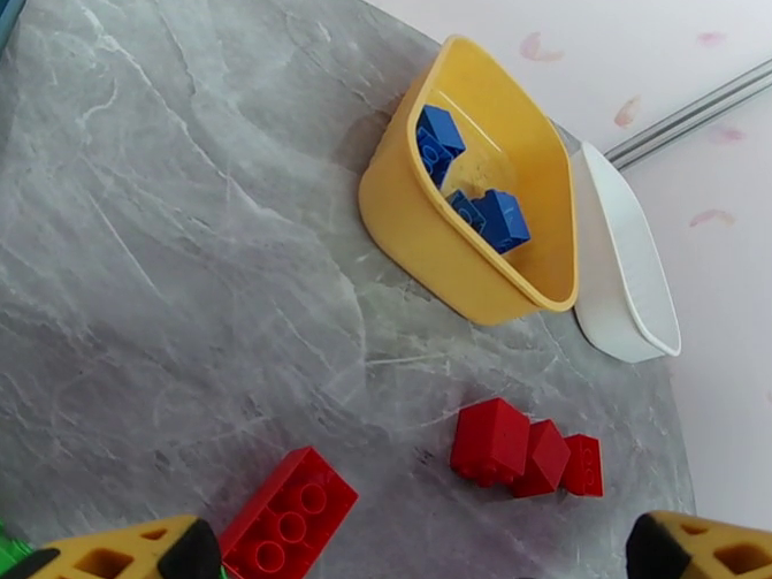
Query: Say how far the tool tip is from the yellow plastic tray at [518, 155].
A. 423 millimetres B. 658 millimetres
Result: A.
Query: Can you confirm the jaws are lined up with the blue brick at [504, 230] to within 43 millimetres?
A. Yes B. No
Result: B.
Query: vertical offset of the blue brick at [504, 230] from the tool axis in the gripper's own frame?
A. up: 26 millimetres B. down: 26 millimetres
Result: B.
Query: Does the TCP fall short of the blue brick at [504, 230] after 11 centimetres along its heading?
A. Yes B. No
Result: A.
